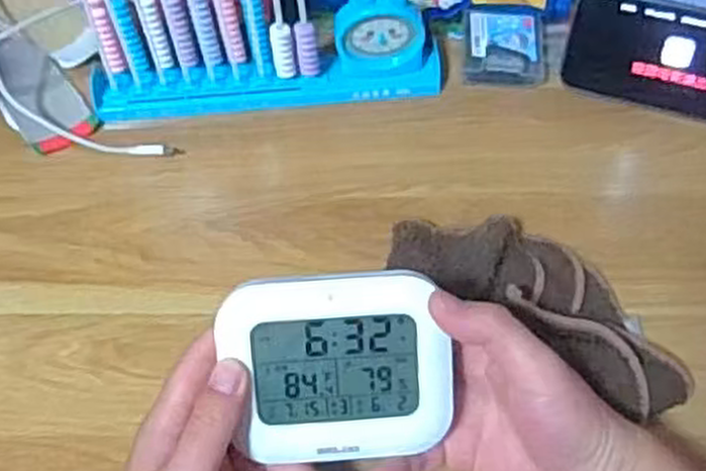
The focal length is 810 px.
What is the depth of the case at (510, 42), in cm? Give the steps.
Edges: (464, 46), (545, 46)
Real span ~ 5.9 cm
Span in pixels = 545 - 464 = 81 px
Depth = focal length * real span / span in pixels = 810 * 5.9 / 81 = 59.0 cm
